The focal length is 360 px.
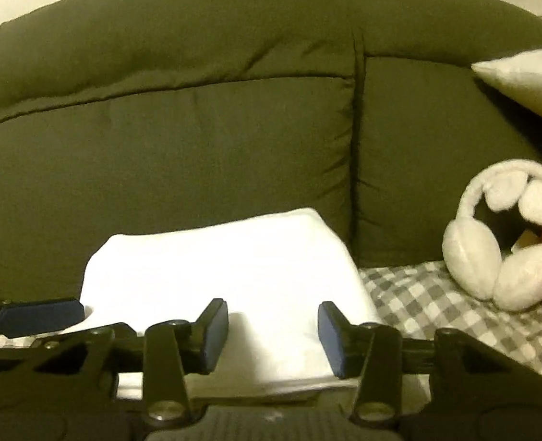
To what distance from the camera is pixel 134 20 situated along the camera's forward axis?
379 mm

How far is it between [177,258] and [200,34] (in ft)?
0.964

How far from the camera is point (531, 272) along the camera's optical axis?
29.9 centimetres

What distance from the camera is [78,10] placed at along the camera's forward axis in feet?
1.280

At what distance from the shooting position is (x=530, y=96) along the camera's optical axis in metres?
0.342

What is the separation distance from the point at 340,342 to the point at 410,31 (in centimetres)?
48.3

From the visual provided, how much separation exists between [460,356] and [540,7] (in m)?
0.968

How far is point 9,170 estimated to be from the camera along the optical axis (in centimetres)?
37.9

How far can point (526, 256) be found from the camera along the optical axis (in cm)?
31.2

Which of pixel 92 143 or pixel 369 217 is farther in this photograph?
pixel 369 217

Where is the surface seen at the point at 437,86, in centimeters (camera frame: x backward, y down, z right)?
(-42.6, -18.3, 22.8)

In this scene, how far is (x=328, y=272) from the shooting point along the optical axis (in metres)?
0.193

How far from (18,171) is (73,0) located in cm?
27.2

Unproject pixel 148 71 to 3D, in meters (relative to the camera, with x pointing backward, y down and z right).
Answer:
(-0.384, -0.179, -0.147)

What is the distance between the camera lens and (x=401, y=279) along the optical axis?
42.2 centimetres

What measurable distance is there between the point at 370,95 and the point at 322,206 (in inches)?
6.56

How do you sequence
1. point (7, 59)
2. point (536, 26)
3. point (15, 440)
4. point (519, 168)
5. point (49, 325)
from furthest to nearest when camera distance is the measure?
point (536, 26) → point (7, 59) → point (519, 168) → point (49, 325) → point (15, 440)

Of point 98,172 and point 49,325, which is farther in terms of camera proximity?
point 98,172

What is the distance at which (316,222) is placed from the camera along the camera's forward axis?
0.856ft

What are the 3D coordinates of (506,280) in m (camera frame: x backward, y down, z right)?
(-0.324, 0.065, 0.256)

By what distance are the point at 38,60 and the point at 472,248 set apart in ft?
1.987

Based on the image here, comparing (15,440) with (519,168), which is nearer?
(15,440)

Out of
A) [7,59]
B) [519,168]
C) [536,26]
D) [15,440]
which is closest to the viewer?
[15,440]
